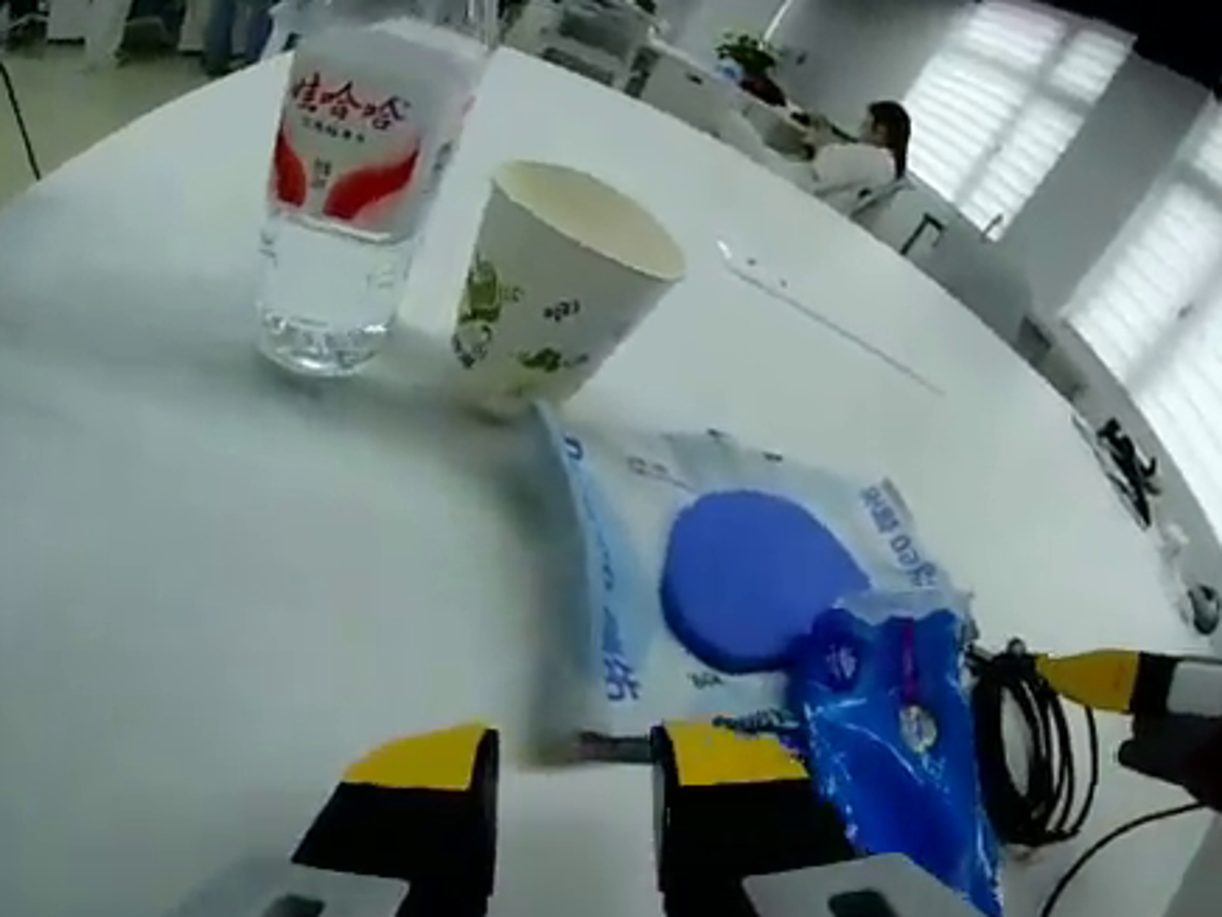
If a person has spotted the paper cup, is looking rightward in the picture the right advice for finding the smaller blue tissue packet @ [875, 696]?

Yes.

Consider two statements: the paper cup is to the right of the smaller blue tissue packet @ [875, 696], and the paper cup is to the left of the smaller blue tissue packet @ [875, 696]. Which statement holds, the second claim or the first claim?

The second claim.

